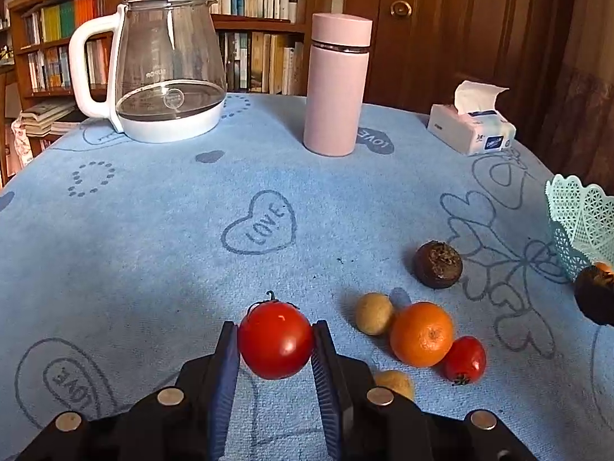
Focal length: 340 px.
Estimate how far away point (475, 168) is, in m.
0.39
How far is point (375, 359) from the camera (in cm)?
19.3
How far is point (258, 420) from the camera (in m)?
0.16
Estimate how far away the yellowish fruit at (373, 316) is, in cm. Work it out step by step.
True size: about 2.6 cm
Edges: (370, 335), (377, 293)
Size in pixels = sqrt((377 - 370)^2 + (335 - 293)^2) = 43 px
Depth = focal length * true size / size in pixels = 340 * 2.6 / 43 = 20.6 cm
